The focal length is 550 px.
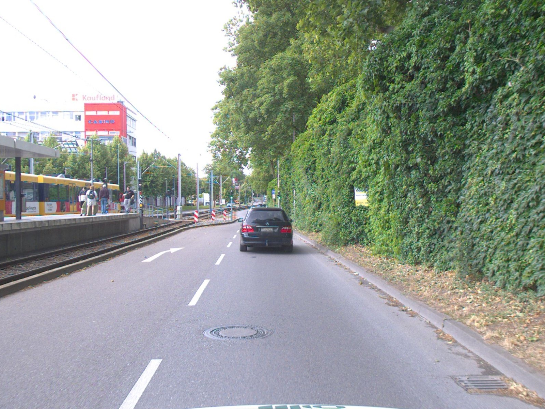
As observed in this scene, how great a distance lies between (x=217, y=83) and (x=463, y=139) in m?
28.4

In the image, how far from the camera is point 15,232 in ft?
55.4

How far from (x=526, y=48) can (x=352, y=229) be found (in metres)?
10.6

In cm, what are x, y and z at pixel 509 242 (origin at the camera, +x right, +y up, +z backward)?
(330, -50, -765)

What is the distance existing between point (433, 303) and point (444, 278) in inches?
74.4

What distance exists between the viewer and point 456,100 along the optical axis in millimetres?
8931

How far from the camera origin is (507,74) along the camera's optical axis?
25.6 ft

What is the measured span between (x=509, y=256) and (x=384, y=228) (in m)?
6.14

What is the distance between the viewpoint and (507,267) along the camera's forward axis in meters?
7.86

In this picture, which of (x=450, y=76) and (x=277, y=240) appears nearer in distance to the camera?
(x=450, y=76)

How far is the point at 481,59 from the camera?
8308 millimetres

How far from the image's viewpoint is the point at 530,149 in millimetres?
7406

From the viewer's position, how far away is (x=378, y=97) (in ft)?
38.4

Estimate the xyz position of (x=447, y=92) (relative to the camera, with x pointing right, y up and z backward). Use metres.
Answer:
(2.88, 1.75, -9.03)

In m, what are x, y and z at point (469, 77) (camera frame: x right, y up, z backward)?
(2.97, 1.83, -8.29)

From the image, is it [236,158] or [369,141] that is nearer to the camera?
[369,141]

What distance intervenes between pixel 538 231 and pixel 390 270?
16.0 feet

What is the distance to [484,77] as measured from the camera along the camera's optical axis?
316 inches

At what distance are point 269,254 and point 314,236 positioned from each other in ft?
25.9

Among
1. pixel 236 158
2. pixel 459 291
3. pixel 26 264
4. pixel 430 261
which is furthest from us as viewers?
pixel 236 158

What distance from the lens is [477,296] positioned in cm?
788

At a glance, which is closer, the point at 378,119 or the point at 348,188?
the point at 378,119

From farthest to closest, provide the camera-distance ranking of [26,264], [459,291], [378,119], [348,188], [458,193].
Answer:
[348,188]
[26,264]
[378,119]
[458,193]
[459,291]
